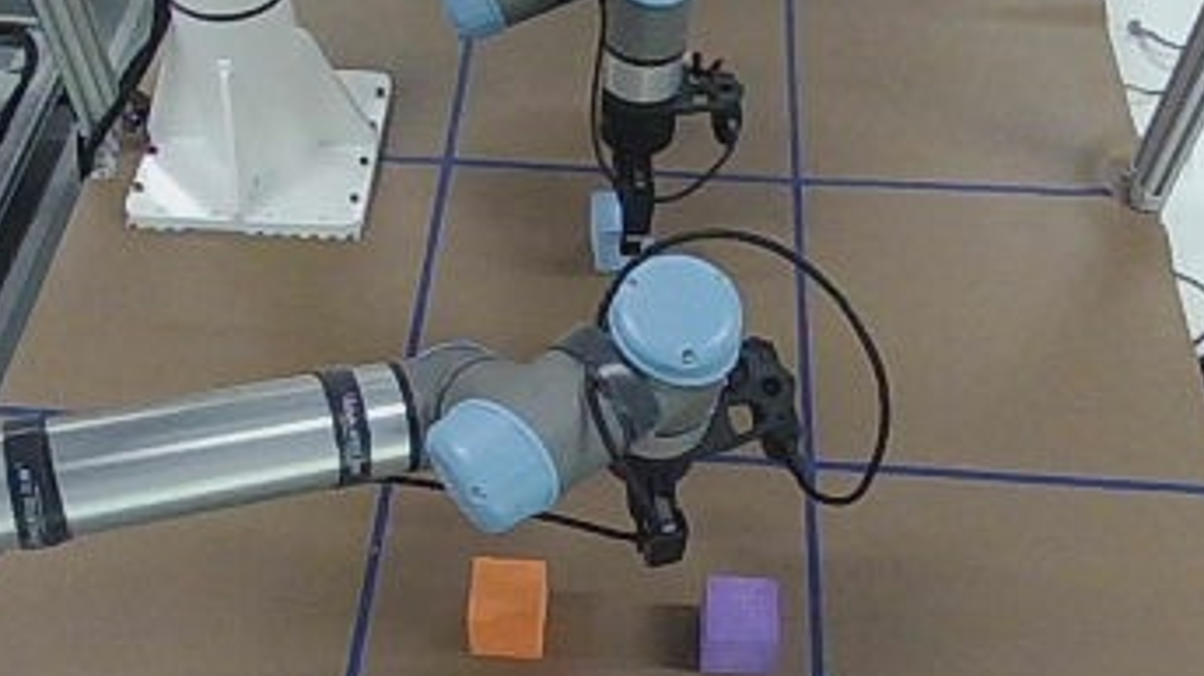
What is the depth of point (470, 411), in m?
0.727
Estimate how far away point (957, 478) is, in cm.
122.5
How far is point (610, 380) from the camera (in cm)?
73.0
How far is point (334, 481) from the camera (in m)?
0.821
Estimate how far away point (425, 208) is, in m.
1.436
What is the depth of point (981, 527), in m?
1.193
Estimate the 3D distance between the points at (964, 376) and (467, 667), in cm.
58.3
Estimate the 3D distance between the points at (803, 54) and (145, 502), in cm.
112.0
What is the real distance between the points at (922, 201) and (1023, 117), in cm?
19.8
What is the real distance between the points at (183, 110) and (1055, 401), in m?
0.973
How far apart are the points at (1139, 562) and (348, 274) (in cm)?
83.1
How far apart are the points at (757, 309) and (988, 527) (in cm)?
33.1
